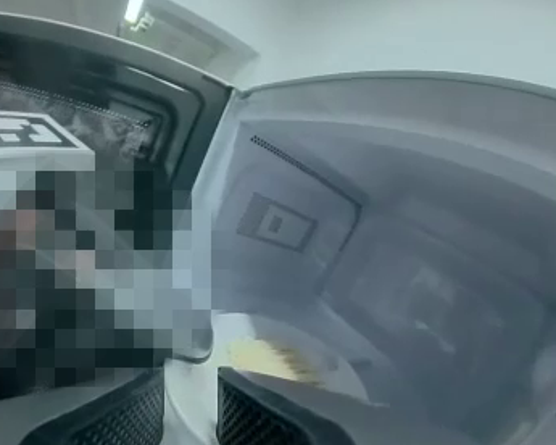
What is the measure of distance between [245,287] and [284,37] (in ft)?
8.814

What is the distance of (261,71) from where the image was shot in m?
2.211

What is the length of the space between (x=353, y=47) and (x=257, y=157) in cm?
191.3

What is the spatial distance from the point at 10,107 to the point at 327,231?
0.424 meters

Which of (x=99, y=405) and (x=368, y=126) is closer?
(x=99, y=405)

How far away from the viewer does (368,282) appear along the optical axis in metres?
0.375

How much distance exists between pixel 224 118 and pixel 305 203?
0.161 metres

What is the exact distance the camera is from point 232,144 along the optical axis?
9.03 inches

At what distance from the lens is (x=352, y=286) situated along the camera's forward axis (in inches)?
15.37

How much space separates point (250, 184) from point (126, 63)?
17.3 centimetres

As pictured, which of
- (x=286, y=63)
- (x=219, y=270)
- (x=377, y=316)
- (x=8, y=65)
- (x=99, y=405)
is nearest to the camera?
(x=99, y=405)

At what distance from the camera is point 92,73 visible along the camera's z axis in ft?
0.514

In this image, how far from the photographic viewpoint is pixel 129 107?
0.611ft

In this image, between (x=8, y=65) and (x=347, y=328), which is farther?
(x=347, y=328)

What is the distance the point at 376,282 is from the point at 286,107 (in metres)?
0.286

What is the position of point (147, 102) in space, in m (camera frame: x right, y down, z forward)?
(-0.109, -0.114, 0.191)

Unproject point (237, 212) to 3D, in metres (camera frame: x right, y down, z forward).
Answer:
(-0.046, -0.013, 0.286)

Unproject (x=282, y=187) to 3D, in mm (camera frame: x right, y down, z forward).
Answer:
(6, -41, 304)

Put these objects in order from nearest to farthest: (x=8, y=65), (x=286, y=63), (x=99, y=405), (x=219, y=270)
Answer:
1. (x=99, y=405)
2. (x=8, y=65)
3. (x=219, y=270)
4. (x=286, y=63)

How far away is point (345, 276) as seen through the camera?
402 mm

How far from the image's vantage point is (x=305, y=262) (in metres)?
0.396

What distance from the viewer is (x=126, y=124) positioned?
0.627 ft
